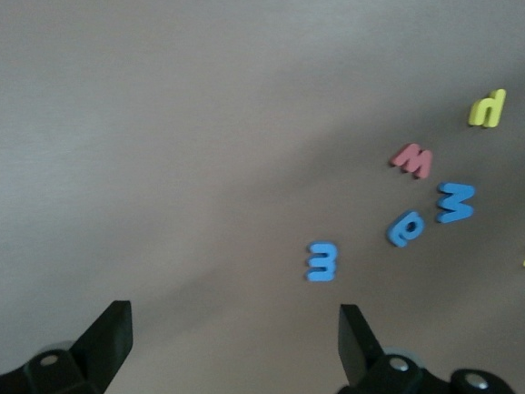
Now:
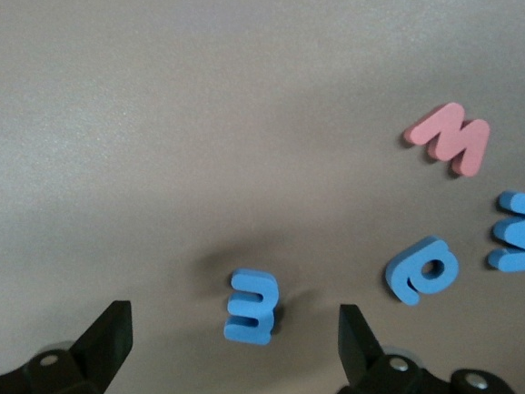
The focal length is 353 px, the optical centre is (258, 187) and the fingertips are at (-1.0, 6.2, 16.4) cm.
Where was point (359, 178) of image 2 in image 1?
[369, 185]
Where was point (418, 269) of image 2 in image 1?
[404, 228]
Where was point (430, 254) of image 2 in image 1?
[409, 219]
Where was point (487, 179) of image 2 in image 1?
[432, 178]
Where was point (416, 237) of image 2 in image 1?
[401, 211]
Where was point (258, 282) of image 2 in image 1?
[324, 247]
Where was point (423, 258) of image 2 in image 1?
[406, 222]
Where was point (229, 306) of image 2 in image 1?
[310, 263]
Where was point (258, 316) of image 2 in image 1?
[326, 265]
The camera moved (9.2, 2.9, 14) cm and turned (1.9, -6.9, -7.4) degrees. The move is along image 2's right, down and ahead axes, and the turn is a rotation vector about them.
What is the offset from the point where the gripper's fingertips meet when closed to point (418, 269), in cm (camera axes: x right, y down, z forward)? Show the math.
In image 1: (404, 228)
Lens distortion: small
Without the rotation = (404, 228) rotated by (-1.9, 6.9, 7.4) degrees = (450, 265)
Disparity in x = 450 - 418 = 32 px
Pixels from centre = 450 - 258 = 192 px
Depth = (focal length * move right - pixels from centre * move ahead) / disparity = (353 * 9.2 - 192 * 14) / 32 = (3247.6 - 2688) / 32 = 559.6 / 32 = 17.5 cm
Right of the camera = (x - centre x) * depth / focal length = (418 - 258) * 17.5 / 353 = 7.9 cm
Down from the camera = (y - centre y) * depth / focal length = (269 - 187) * 17.5 / 353 = 4.1 cm
Offset = (right, down, depth) - fingertips = (7.9, 4.1, 17.5) - (-1.0, 6.2, 16.4) = (8.9, -2.1, 1.1) cm
Between the fingers? no
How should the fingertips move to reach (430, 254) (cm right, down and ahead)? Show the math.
In image 1: (409, 219)
Lens distortion: small, but the shift is too small to rely on once the turn is undone
Estimated depth ≈ 16.6 cm
Right of the camera = (x - centre x) * depth / focal length = (430 - 258) * 16.6 / 353 = 8.1 cm
Down from the camera = (y - centre y) * depth / focal length = (254 - 187) * 16.6 / 353 = 3.2 cm
Offset = (right, down, depth) - fingertips = (8.1, 3.2, 16.6) - (-1.0, 6.2, 16.4) = (9.1, -3.0, 0.2) cm
Between the fingers? no
